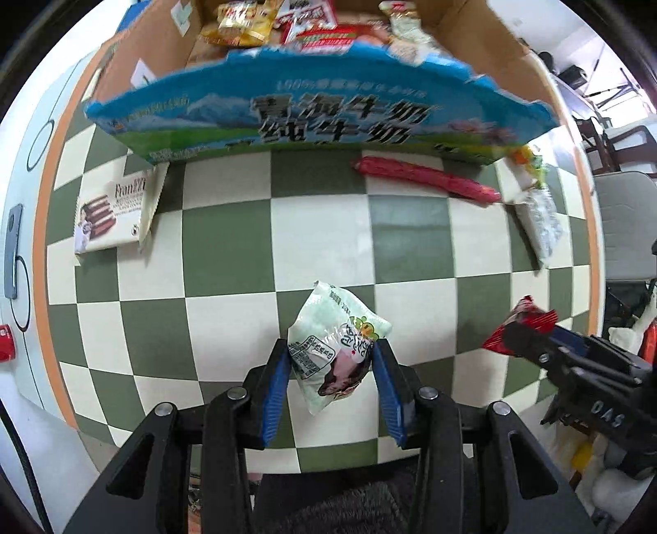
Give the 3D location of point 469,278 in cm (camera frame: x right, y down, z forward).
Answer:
(13.7, 0.2, 22.2)

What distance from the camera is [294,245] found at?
0.20 metres

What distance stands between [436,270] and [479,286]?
0.183 ft

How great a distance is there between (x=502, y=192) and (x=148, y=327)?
388mm

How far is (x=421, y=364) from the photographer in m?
0.22

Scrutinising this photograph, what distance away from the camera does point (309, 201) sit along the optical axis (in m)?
0.20

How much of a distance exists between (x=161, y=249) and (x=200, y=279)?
1.88 inches

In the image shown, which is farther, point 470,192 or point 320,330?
point 470,192

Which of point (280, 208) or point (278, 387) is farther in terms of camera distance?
point (280, 208)

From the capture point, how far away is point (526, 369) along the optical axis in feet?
0.79

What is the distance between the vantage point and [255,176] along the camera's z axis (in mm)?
193

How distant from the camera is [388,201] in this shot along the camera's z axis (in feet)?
0.69

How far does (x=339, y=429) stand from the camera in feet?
0.69

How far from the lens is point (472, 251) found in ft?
0.74

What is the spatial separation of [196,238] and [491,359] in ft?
1.05

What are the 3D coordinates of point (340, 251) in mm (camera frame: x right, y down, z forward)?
(8, -20, 206)

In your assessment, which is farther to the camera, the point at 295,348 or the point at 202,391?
the point at 202,391
